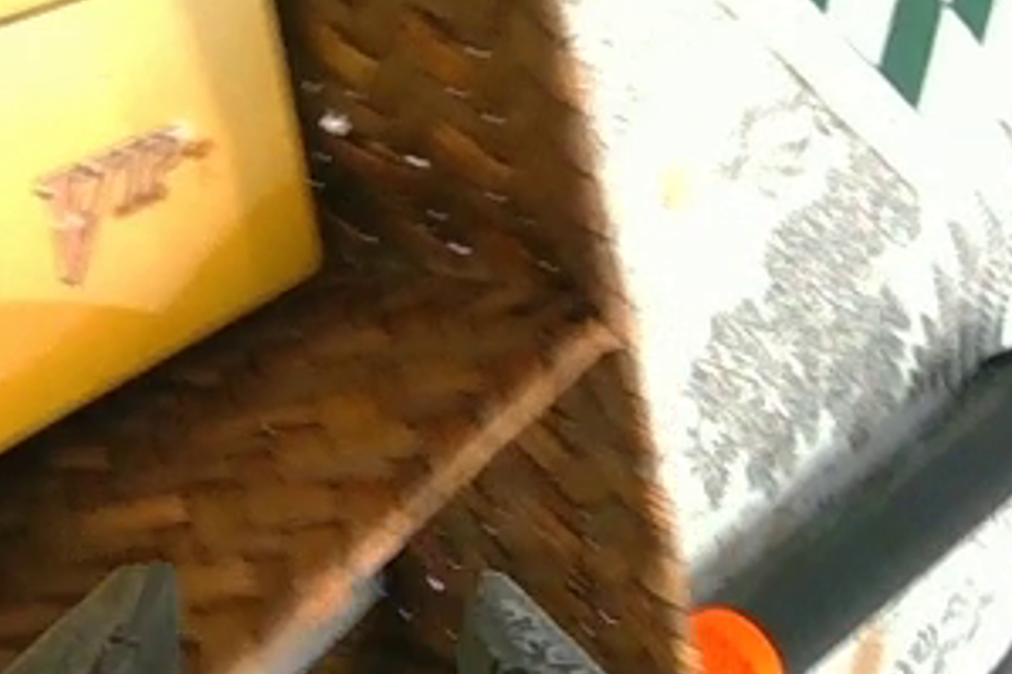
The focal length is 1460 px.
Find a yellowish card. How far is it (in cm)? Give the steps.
Pixel: (52, 204)
Opposite edges: (6, 26), (127, 378)
Size in the image = √((127 − 6)² + (378 − 26)²) = 372 px
Actual size ≈ 5.3 cm
Distance = focal length × actual size ÷ size in the image = 1460 × 5.3 ÷ 372 = 20.8 cm
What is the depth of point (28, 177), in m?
0.20
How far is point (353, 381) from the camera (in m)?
0.23
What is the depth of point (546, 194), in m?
0.22
